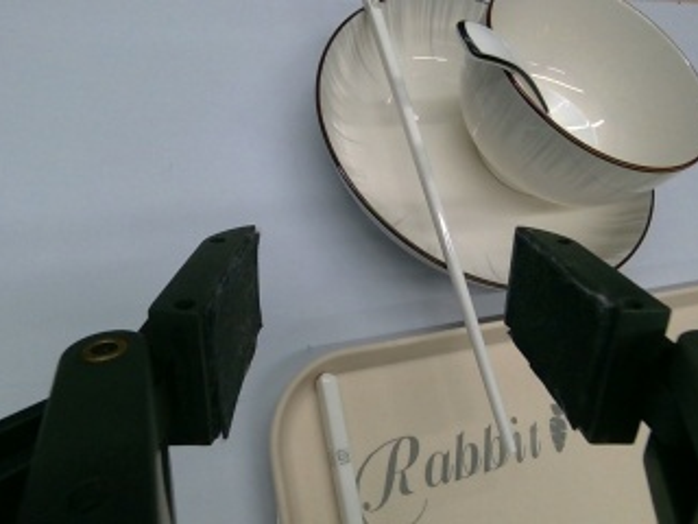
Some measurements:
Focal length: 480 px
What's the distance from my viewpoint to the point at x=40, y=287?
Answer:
Along the camera's viewing axis, the point at x=40, y=287 is 18.1 cm out.
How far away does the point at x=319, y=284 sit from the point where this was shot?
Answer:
The point at x=319, y=284 appears at a camera distance of 21.0 cm.
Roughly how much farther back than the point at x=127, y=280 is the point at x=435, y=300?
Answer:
Measured from the camera, the point at x=435, y=300 sits behind the point at x=127, y=280 by 3.1 cm.
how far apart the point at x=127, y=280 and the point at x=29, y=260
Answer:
From the point at x=127, y=280 to the point at x=29, y=260 it is 3.7 cm.
